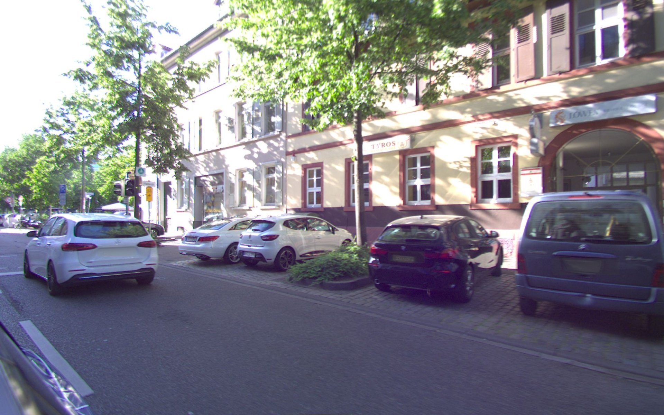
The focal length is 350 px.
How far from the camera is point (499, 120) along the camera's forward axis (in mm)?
11109

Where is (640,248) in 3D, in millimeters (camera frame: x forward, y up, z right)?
(4060, -483, 3693)

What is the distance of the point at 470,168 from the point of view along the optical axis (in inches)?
458

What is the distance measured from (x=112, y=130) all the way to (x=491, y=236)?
20.1 metres

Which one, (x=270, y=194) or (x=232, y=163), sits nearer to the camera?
(x=270, y=194)

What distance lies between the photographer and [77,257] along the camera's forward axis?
5628 mm

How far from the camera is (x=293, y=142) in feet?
57.5

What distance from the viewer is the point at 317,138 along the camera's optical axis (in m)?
16.4

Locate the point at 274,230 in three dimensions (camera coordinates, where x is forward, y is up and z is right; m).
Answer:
(9.15, -0.61, -1.40)

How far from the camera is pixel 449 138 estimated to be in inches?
478

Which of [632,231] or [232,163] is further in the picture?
[232,163]

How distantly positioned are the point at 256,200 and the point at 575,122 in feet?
48.3

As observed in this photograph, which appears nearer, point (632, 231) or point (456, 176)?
point (632, 231)

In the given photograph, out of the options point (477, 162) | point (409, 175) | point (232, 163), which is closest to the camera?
point (477, 162)

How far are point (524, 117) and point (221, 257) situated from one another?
10145 mm

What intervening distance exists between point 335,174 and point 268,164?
498 cm

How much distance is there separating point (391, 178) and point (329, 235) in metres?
4.50

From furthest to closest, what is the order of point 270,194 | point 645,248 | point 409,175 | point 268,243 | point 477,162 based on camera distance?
1. point 270,194
2. point 409,175
3. point 477,162
4. point 268,243
5. point 645,248

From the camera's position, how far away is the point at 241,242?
9624mm

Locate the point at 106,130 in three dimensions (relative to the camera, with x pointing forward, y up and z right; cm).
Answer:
(1897, 405, -1212)

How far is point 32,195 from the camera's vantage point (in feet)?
134

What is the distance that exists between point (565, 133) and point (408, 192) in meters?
5.32

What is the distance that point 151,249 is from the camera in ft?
20.9
